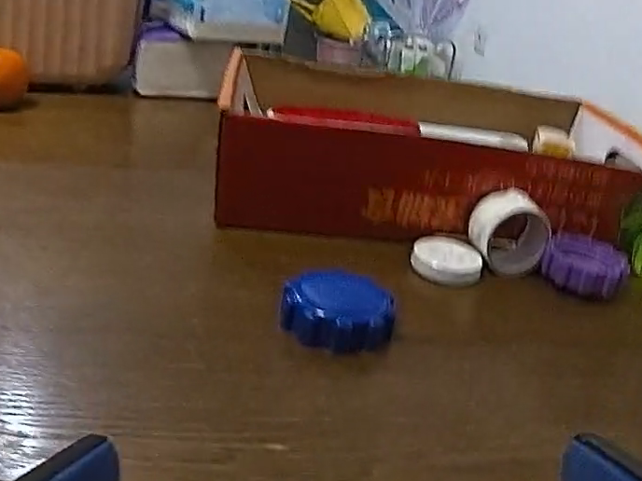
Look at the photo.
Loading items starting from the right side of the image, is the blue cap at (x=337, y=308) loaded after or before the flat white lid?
after
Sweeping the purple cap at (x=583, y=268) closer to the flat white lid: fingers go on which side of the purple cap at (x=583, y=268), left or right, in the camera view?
right
